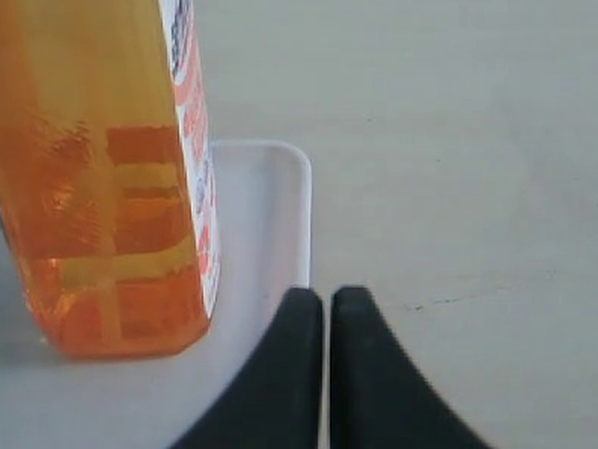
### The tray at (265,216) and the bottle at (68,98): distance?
Around 171 mm, point to point.

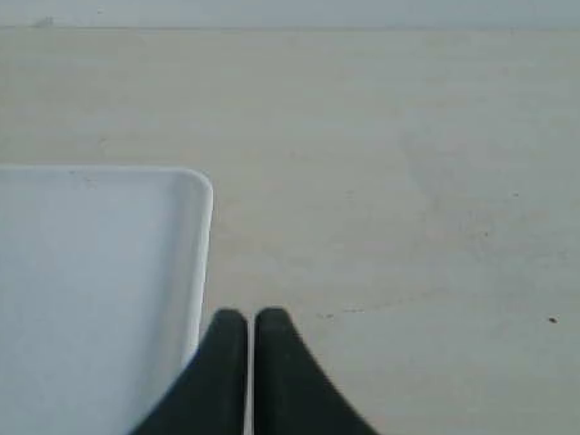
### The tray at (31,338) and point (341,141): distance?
Around 268 mm, point to point.

